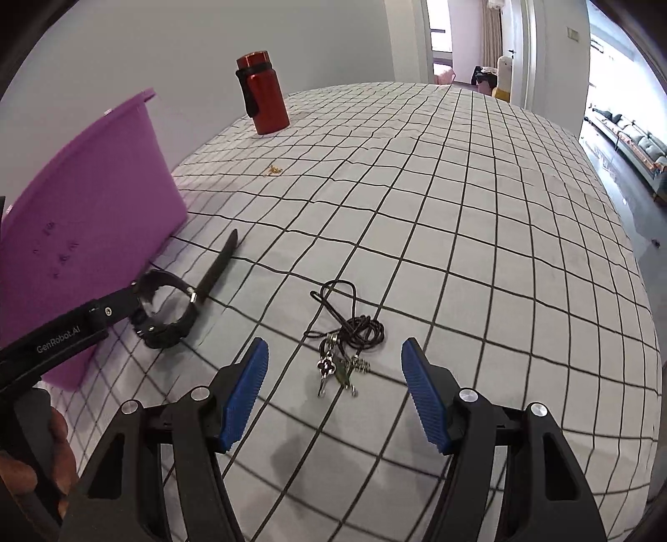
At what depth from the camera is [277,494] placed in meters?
0.112

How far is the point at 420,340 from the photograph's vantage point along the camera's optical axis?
0.159 meters

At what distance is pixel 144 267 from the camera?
25.0cm

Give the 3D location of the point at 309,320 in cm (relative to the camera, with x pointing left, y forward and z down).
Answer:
(1.8, 18.1, 2.5)

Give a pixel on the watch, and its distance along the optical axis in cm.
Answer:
[171, 311], 20.8 cm

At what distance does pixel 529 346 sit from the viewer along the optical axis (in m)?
0.138

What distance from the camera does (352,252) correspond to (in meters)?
0.212

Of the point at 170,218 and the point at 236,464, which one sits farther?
the point at 170,218

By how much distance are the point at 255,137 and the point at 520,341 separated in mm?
551

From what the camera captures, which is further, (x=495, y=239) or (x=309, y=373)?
(x=495, y=239)

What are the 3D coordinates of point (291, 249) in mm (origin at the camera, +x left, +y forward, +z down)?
(38, 227, -32)

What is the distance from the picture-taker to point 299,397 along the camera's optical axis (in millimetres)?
149

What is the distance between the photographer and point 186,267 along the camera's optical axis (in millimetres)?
241

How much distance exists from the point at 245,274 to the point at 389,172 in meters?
0.199

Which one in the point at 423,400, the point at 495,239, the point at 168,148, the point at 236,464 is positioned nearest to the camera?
the point at 423,400

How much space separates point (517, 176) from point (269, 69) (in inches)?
18.34

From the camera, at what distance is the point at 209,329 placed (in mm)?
190

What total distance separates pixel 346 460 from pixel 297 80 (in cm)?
101.2
